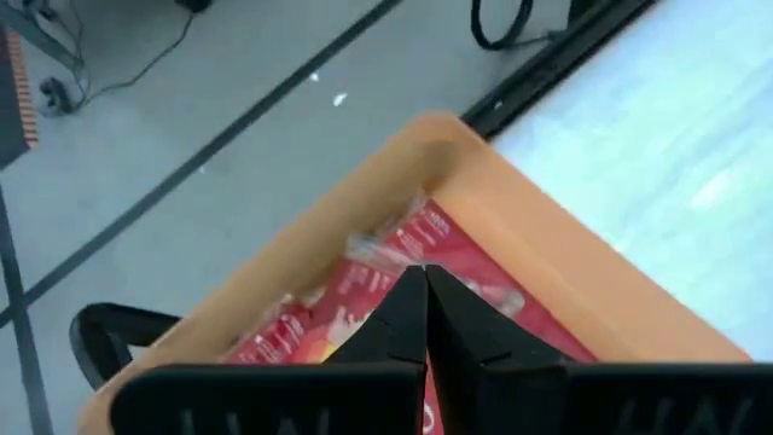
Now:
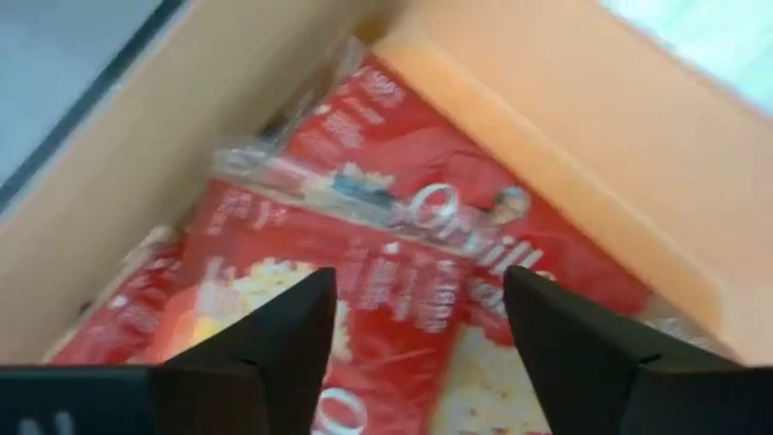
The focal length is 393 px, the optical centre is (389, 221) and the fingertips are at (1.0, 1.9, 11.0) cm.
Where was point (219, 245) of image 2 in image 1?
[345, 299]
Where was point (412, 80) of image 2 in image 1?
[456, 220]
